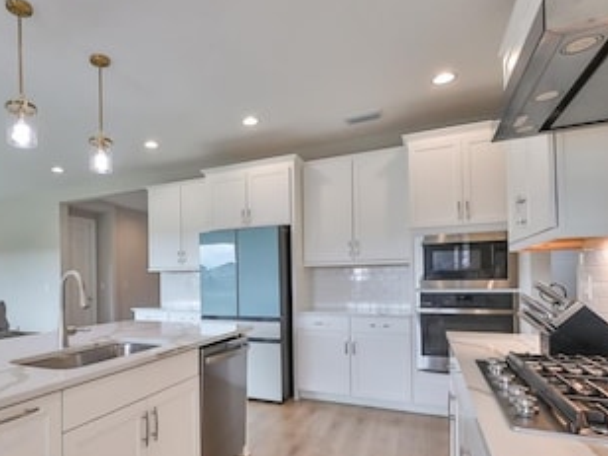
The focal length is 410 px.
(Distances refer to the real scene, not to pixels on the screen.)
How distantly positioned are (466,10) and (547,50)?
56.3 inches

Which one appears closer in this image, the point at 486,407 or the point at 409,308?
the point at 486,407

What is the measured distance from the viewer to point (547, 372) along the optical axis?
56.3 inches

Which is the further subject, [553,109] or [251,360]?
[251,360]

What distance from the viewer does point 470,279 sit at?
352 cm

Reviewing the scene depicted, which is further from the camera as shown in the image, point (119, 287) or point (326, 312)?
point (119, 287)

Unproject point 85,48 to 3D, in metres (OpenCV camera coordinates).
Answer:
(-1.30, -1.03, 2.31)

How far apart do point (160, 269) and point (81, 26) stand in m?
2.88

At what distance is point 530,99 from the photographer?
4.74ft

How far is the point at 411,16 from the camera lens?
8.01 ft

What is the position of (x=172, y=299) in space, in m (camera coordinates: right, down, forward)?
(-1.70, 0.91, 4.83)

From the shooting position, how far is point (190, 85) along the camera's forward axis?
2915 mm

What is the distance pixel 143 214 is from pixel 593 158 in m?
6.63

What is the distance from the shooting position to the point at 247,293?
387 cm

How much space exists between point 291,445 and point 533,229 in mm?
2010

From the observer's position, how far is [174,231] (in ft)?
14.6

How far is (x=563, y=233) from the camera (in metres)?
1.65

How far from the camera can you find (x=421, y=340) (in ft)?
11.6

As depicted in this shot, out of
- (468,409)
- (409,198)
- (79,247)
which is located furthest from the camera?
(79,247)

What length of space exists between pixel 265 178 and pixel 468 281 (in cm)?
198

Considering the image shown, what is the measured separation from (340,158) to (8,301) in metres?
5.53

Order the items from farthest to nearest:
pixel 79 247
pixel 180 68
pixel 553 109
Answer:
1. pixel 79 247
2. pixel 180 68
3. pixel 553 109

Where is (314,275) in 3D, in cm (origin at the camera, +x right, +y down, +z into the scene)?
(4, 52, 429)
